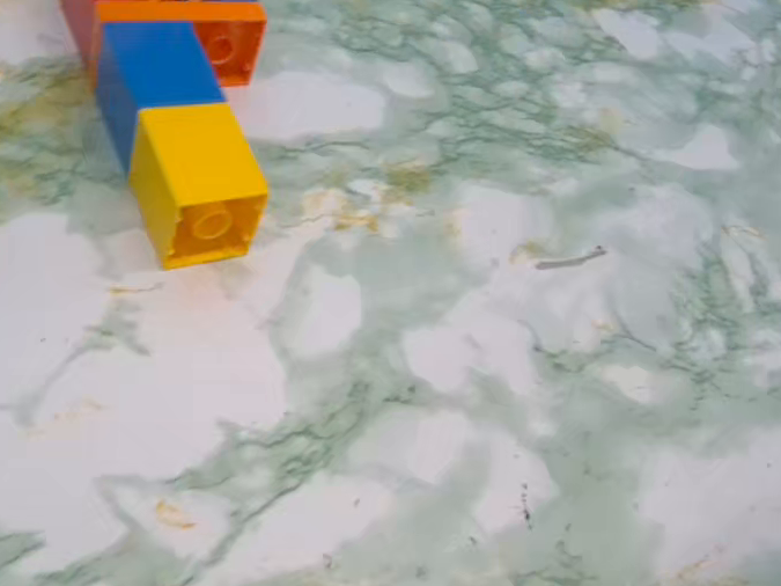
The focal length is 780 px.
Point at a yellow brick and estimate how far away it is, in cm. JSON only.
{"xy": [200, 184], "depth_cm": 24.7}
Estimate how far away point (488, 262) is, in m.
0.32
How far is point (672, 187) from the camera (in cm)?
39.7
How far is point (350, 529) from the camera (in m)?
0.24
